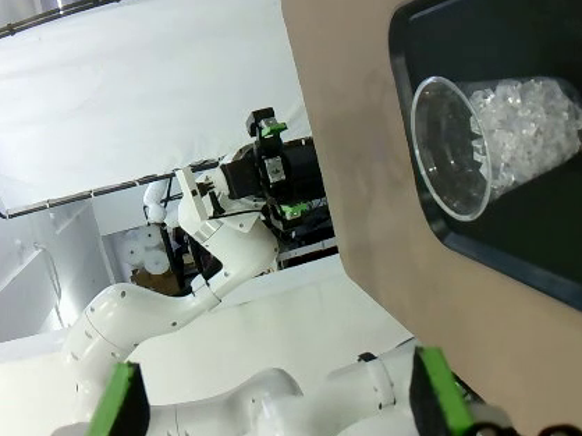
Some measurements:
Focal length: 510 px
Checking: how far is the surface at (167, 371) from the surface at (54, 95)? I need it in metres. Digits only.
1.63
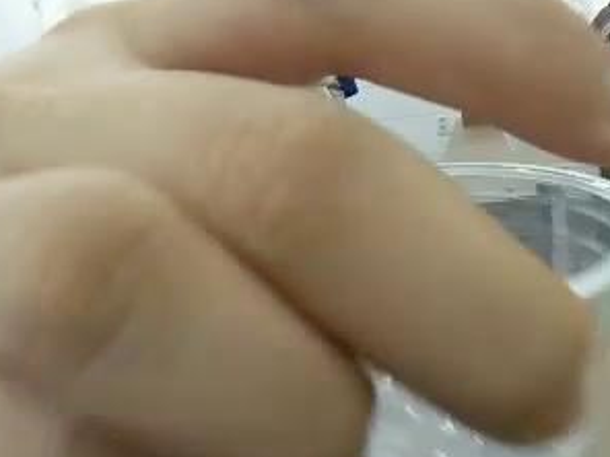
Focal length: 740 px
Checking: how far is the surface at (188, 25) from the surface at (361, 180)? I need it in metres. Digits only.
0.04
